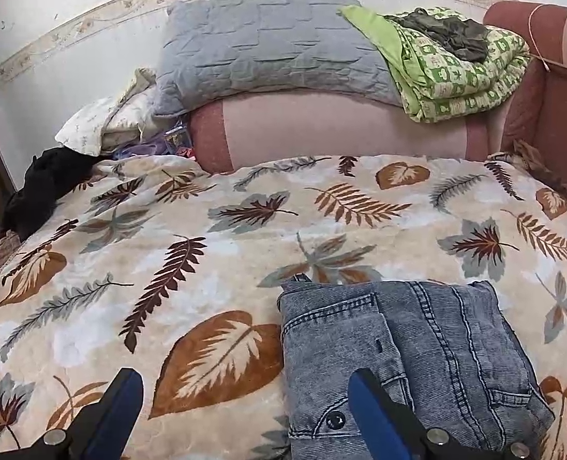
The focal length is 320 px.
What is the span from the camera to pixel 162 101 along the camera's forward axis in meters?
0.702

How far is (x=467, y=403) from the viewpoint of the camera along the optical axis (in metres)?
0.185

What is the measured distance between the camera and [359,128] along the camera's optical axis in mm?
735

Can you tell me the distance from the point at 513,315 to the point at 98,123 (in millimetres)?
940

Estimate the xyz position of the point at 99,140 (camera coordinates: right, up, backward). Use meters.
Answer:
(-0.463, 0.254, -0.708)

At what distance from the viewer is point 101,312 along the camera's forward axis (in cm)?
35.3

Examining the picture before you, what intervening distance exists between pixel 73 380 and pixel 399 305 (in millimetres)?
347

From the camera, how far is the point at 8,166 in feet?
3.021

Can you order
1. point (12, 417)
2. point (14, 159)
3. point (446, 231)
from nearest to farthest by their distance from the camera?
point (12, 417), point (446, 231), point (14, 159)

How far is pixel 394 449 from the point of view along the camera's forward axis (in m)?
0.070

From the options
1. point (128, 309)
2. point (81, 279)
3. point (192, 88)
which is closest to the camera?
point (128, 309)

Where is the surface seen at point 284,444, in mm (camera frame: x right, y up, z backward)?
(5, -172, -216)

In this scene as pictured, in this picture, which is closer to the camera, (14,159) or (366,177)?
(366,177)

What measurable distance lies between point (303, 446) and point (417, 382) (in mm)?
99

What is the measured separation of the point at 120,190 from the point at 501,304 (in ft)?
2.476

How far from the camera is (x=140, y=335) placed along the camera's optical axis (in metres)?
0.323

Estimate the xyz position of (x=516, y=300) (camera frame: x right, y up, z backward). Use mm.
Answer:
(311, -73, -330)

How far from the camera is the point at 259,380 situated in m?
0.269

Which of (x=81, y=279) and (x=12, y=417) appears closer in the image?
(x=12, y=417)

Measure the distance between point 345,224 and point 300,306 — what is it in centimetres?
24.2

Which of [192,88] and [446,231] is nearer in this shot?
[446,231]

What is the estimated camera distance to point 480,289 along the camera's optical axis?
0.283 metres
